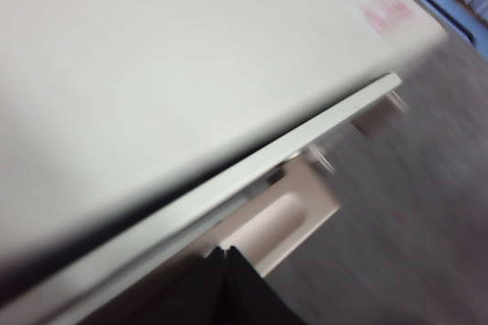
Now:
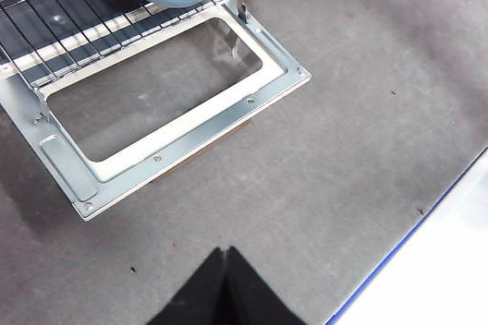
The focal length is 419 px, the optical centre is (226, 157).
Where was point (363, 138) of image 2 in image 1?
out of view
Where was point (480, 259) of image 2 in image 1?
out of view
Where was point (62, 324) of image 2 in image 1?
out of view
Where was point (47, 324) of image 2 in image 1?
out of view
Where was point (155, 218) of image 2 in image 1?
out of view
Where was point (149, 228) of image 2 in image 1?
out of view
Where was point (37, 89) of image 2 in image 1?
out of view
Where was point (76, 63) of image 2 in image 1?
out of view
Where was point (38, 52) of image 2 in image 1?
out of view
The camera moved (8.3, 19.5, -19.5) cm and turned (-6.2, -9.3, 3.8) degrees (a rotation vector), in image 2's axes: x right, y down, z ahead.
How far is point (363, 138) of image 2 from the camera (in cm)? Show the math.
In image 1: out of view, so can't triangulate
Depth ≈ 51.1 cm
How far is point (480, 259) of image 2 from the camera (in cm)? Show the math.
In image 1: out of view, so can't triangulate
Depth ≈ 46.3 cm
